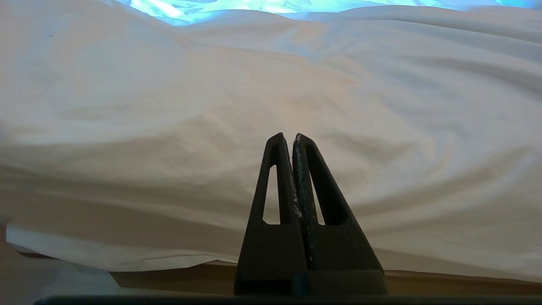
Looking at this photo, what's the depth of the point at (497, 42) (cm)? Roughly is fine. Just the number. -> 35
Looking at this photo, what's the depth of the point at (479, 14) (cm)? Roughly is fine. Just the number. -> 38
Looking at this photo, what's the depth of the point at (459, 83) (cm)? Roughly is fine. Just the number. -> 32
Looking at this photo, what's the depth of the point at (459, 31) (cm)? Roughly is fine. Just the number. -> 38
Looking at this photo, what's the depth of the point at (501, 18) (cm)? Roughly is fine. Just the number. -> 36
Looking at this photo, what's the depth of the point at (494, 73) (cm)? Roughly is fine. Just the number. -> 32
